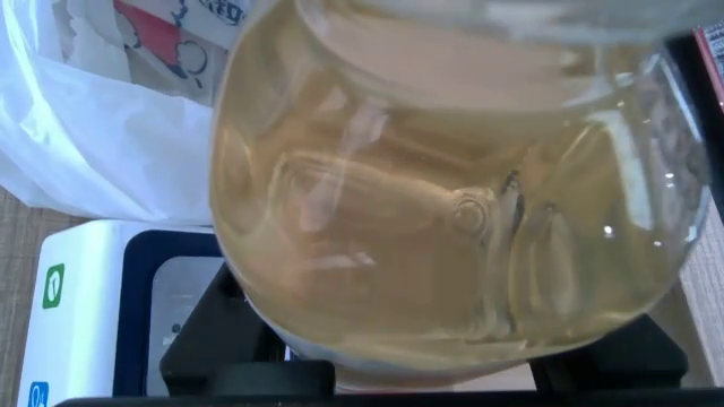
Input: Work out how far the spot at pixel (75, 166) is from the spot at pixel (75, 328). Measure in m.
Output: Just about 0.062 m.
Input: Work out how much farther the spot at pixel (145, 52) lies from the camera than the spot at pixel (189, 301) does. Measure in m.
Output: About 0.070 m.
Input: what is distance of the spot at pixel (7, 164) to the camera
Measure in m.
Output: The depth is 0.153 m.
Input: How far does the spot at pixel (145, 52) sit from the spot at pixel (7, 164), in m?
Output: Around 0.113 m, point to point.
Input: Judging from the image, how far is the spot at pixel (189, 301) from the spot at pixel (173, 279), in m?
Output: It comes to 0.012 m.
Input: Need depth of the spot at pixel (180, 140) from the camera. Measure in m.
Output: The depth is 0.153 m.
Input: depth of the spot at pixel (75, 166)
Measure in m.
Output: 0.137 m.
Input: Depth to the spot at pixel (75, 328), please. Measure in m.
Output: I'd estimate 0.138 m.
